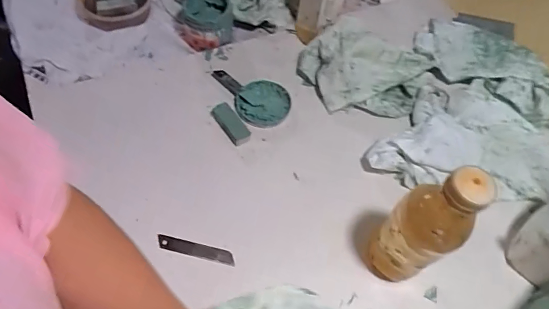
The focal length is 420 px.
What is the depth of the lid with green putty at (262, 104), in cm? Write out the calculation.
Endpoints: (234, 104), (291, 104)
Actual size ≈ 8.7 cm
Size in pixels = 291 − 234 = 57 px
Distance from the camera = focal length × actual size / size in pixels = 420 × 8.7 / 57 = 64.1 cm
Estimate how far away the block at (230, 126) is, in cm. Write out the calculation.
Endpoints: (216, 105), (245, 142)
Actual size ≈ 7.0 cm
Size in pixels = √((245 − 216)² + (142 − 105)²) = 47 px
Distance from the camera = focal length × actual size / size in pixels = 420 × 7.0 / 47 = 62.6 cm
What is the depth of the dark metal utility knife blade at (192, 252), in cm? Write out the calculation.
Endpoints: (158, 240), (234, 259)
Actual size ≈ 9.8 cm
Size in pixels = √((234 − 158)² + (259 − 240)²) = 78 px
Distance from the camera = focal length × actual size / size in pixels = 420 × 9.8 / 78 = 52.8 cm
